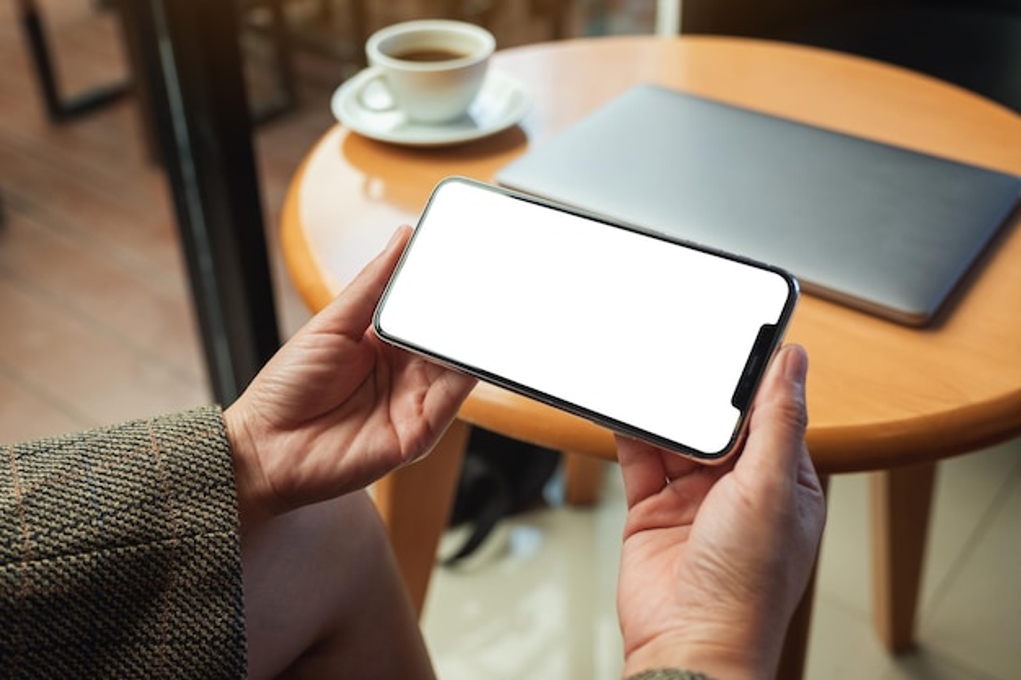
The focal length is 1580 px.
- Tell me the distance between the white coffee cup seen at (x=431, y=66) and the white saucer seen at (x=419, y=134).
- 2.1 inches
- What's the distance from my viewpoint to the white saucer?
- 47.8 inches
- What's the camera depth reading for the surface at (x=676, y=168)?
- 44.4 inches
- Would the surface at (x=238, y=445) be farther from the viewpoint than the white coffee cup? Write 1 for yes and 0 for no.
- 0
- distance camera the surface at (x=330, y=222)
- 45.1 inches
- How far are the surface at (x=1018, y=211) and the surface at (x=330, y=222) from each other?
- 19.2 inches
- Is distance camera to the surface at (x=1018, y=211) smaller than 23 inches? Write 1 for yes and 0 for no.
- 0
